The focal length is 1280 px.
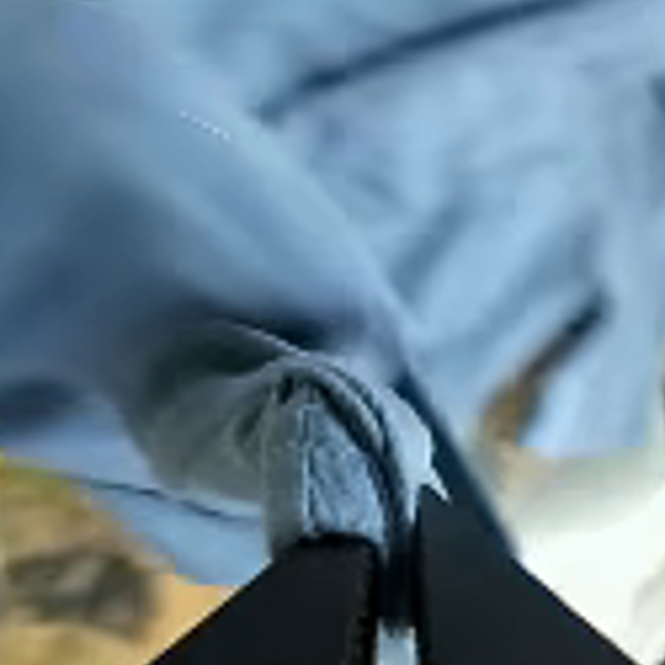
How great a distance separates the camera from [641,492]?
0.776 meters

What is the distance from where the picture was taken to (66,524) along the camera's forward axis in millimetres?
362

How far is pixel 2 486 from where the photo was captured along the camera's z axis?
0.338 m

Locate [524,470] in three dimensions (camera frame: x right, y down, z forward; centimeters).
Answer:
(9.5, 6.9, 63.0)

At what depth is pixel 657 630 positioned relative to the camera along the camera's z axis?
81.9 cm

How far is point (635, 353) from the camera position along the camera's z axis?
694mm

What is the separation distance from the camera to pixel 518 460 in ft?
2.038

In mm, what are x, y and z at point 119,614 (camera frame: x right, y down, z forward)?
(-65, 86, 391)

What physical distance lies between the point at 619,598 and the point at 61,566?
1.693 feet

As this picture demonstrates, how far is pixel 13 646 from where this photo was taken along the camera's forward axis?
0.358 meters

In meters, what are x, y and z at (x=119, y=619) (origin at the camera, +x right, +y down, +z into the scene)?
(-0.065, 0.088, 0.392)

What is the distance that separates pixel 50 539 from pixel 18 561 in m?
0.011

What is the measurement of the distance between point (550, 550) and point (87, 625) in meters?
0.355

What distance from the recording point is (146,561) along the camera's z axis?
15.54 inches

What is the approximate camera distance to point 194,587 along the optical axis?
41.5 centimetres
